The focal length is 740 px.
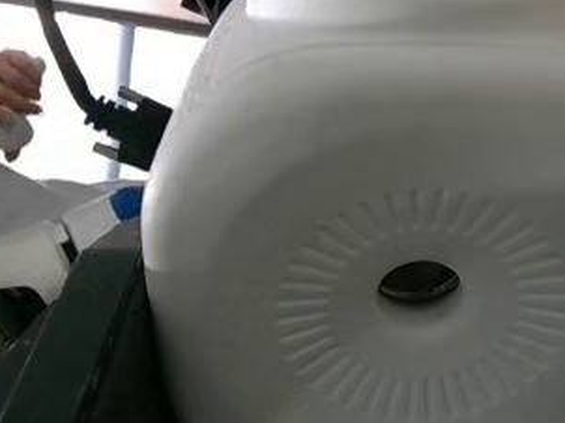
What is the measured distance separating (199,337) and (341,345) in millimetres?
15

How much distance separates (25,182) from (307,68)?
2.971 ft

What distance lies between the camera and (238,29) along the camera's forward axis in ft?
0.244

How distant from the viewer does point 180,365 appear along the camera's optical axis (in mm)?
79

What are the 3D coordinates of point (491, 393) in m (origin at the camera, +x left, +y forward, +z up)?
(-0.022, 0.079, -0.020)

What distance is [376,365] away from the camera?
0.078m

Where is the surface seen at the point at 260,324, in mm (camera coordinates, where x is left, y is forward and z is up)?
(2, 75, -11)

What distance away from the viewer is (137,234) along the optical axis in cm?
8.7

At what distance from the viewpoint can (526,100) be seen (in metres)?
0.061

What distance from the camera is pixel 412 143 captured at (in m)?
0.063

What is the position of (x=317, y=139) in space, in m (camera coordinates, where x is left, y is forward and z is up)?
(-0.003, 0.063, 0.006)

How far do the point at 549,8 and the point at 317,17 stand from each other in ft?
0.070

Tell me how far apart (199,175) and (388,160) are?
0.017m

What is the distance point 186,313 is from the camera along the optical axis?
74 mm

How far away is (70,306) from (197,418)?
0.019m

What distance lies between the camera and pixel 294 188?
0.216ft

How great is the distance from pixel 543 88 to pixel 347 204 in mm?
20

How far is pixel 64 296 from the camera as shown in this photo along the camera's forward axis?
76 mm
